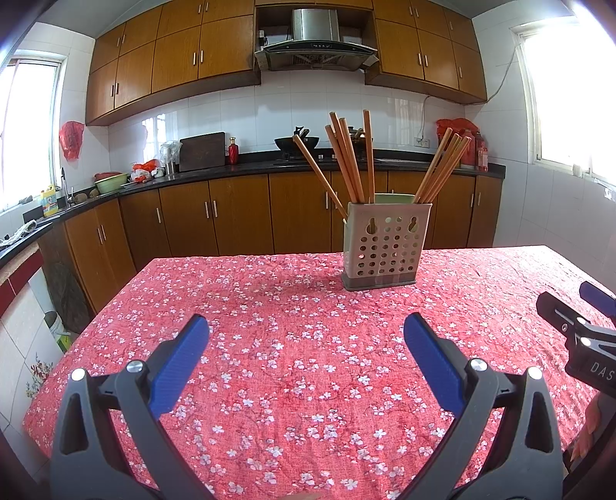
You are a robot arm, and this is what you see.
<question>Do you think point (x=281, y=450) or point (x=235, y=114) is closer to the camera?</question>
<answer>Point (x=281, y=450).</answer>
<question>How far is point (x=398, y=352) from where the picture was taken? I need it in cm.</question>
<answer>About 24 centimetres.</answer>
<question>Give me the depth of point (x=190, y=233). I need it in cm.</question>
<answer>About 145 centimetres.</answer>
